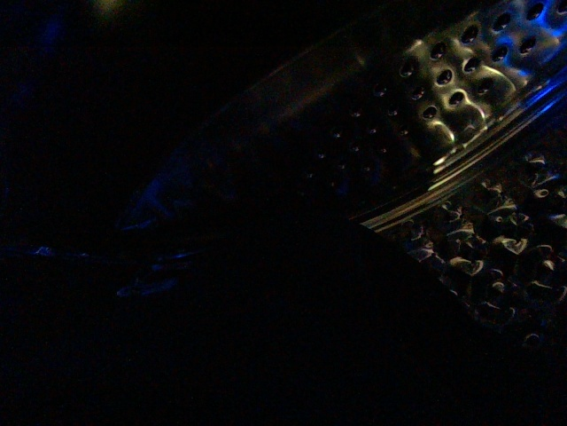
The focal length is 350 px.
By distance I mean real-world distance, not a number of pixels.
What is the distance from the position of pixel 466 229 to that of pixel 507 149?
0.213 feet

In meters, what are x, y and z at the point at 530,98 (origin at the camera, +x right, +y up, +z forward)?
(0.170, 0.082, 0.241)

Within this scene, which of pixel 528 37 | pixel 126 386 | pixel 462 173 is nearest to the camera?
pixel 126 386

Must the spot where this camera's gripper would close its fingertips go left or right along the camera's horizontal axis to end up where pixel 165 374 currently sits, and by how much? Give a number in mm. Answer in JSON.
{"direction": "left", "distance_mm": 29}

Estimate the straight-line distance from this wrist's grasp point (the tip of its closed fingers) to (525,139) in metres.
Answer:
0.230

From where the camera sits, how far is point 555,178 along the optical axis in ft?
0.759

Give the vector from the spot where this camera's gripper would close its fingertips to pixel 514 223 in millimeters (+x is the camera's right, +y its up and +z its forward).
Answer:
(147, 15, 137)

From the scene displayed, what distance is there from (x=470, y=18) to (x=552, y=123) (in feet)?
0.333

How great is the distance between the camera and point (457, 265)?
252mm

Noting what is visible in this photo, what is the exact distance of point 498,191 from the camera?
25.1 cm

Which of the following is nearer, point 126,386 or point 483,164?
point 126,386

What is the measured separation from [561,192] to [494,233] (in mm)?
47

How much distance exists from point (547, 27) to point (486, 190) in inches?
4.11

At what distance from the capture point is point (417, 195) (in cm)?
28.6

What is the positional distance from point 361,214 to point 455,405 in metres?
0.242

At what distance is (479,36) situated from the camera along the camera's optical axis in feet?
0.681

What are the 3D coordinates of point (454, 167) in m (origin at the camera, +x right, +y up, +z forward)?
(0.132, 0.039, 0.272)

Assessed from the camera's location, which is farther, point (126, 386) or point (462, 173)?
point (462, 173)

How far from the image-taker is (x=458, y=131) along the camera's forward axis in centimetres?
25.6

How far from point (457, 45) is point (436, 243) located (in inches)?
5.31

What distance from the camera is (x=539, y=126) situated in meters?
0.244

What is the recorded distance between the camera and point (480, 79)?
0.228 m

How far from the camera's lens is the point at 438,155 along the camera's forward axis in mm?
269

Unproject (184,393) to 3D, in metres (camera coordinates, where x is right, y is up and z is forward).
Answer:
(-0.015, -0.027, 0.055)

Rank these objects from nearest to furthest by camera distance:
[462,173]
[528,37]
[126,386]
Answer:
[126,386]
[528,37]
[462,173]

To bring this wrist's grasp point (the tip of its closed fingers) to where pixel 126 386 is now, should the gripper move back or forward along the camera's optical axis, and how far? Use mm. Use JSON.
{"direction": "back", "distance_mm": 47}

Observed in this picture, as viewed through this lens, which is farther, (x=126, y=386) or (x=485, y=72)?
(x=485, y=72)
